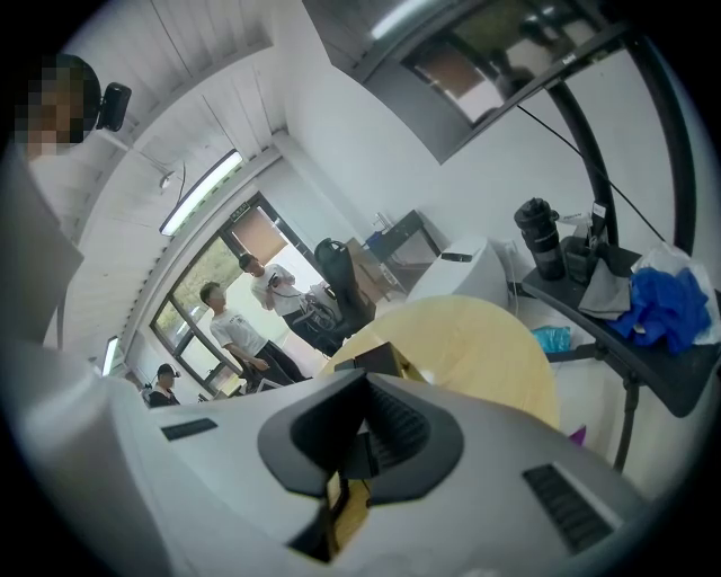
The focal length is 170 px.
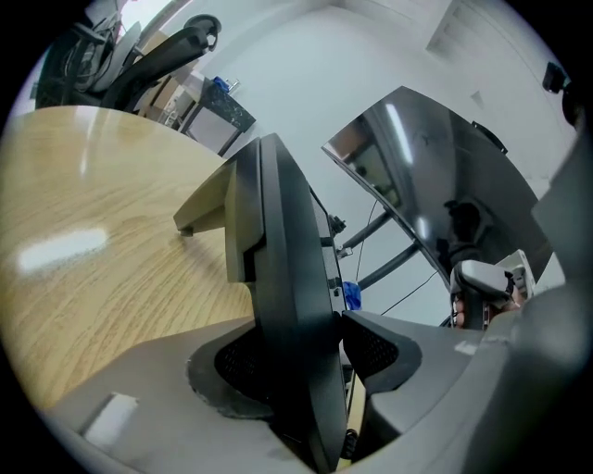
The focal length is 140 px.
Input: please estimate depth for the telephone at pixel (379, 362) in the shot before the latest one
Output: 0.26 m.
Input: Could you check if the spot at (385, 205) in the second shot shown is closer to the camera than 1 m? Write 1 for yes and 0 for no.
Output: 1
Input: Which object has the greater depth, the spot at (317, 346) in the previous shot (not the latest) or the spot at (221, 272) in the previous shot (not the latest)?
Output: The spot at (221, 272) in the previous shot (not the latest).
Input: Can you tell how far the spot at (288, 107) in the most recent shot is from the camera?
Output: 0.77 m.
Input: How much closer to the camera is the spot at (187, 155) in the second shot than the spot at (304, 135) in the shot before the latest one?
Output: 1.25 m.
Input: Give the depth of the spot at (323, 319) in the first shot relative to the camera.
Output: 1.31 m.
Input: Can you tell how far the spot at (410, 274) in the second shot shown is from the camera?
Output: 0.62 m.
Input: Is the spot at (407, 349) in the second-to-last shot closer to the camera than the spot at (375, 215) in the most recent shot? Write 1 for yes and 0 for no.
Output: 1
